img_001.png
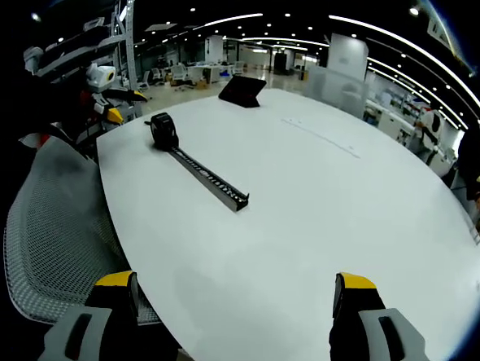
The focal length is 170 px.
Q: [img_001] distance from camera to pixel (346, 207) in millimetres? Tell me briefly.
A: Looking through the camera, pixel (346, 207) is about 269 mm away.
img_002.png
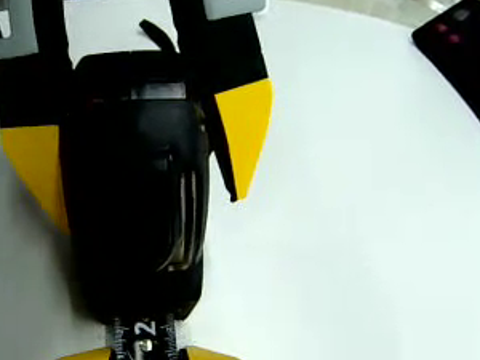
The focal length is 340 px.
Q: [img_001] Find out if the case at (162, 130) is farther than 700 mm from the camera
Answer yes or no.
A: No
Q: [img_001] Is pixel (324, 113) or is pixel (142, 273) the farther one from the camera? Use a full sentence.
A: Between pixel (324, 113) and pixel (142, 273), the one lying at greater depth is pixel (324, 113).
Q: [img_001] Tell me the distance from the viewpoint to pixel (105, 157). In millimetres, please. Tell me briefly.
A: From the lens, pixel (105, 157) is about 368 mm away.
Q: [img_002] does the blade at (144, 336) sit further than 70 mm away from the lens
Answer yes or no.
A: Yes
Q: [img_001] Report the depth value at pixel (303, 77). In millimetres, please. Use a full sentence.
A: Seen from the camera, pixel (303, 77) lies at a depth of 4771 mm.
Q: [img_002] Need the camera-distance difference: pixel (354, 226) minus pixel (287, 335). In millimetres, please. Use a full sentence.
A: The offset in depth of pixel (354, 226) relative to pixel (287, 335) is 47 mm.
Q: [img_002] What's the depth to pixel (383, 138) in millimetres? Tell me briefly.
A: The range from the camera to pixel (383, 138) is 246 mm.
